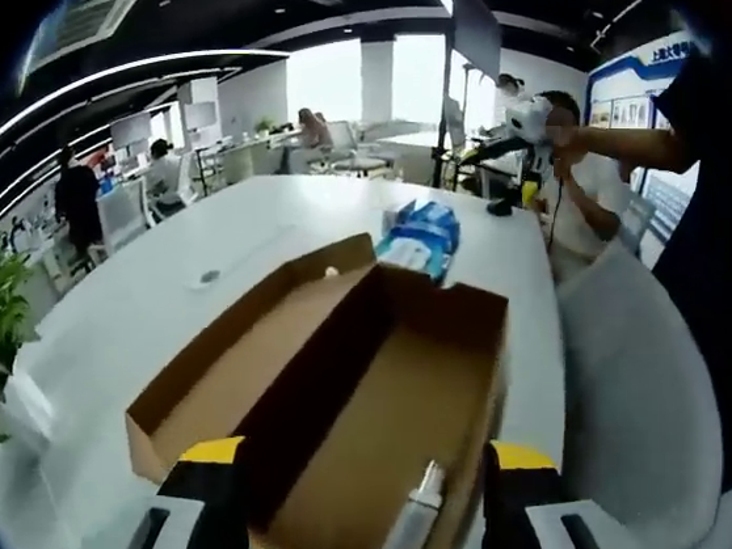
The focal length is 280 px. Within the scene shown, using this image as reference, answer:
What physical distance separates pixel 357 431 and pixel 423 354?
0.409ft

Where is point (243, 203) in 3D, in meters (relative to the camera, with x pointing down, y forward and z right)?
(-0.242, 0.829, -0.397)

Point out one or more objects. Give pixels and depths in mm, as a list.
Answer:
- small pale bottle (409, 544): 123 mm
- brown cardboard shoe box (381, 404): 262 mm
- white table (144, 325): 366 mm

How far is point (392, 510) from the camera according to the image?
168mm

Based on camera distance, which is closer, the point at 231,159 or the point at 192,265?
the point at 192,265

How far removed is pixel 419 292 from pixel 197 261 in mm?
489

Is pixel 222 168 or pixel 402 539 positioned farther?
pixel 222 168

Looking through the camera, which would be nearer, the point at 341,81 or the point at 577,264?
the point at 577,264

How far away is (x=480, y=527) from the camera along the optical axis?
14.7cm

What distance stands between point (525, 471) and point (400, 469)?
0.174 metres

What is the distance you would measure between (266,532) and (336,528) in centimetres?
6.2

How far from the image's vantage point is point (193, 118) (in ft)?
8.173

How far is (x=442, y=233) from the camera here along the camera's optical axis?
1.663 feet

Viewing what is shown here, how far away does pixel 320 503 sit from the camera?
174 millimetres

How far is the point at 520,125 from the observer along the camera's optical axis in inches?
13.83

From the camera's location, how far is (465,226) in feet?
2.101

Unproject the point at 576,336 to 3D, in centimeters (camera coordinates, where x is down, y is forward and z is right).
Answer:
(8.2, 33.1, 32.5)

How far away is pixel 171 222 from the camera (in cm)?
79.2
